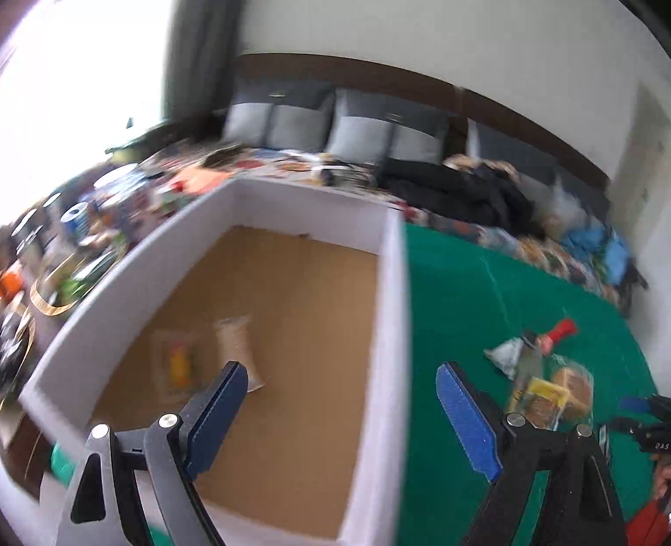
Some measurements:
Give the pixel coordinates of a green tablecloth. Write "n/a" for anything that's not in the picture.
463,297
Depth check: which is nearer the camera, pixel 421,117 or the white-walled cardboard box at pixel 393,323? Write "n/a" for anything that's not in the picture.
white-walled cardboard box at pixel 393,323
